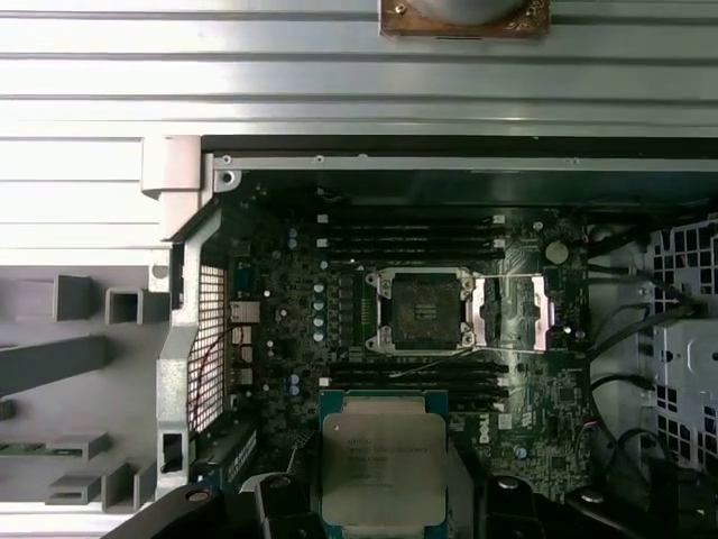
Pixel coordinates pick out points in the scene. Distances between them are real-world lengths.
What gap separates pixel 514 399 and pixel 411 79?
0.303m

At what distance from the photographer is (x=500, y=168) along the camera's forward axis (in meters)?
0.239

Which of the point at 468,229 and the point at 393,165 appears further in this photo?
the point at 468,229

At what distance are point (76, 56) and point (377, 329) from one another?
377 mm

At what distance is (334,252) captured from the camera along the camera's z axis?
38.1 cm

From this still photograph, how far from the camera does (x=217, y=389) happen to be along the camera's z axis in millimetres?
327

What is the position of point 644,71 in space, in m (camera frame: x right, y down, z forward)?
(0.270, -0.190, 0.414)

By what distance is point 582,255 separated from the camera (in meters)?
0.388

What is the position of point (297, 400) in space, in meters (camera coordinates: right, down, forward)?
(-0.050, 0.107, 0.379)

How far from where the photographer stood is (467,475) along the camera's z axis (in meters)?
0.123

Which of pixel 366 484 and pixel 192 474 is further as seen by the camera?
pixel 192 474

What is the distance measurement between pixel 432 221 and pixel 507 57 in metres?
0.178

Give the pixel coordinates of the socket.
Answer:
(426,309)

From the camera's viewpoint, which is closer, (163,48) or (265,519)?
(265,519)

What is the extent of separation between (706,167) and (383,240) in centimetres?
22.3

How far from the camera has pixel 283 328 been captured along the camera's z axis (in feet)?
1.250

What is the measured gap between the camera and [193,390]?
0.262 meters

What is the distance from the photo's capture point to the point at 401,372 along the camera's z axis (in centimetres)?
38.0
